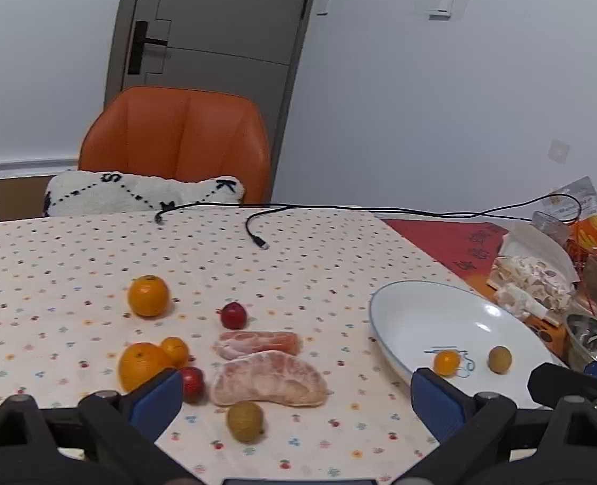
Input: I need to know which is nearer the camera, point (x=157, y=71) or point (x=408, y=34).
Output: Point (x=408, y=34).
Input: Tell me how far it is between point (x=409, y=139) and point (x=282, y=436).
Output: About 1197 millimetres.
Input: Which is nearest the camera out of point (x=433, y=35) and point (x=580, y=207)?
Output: Point (x=580, y=207).
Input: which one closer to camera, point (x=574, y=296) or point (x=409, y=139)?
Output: Point (x=574, y=296).
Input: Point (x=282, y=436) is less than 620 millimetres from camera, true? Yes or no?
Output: Yes.
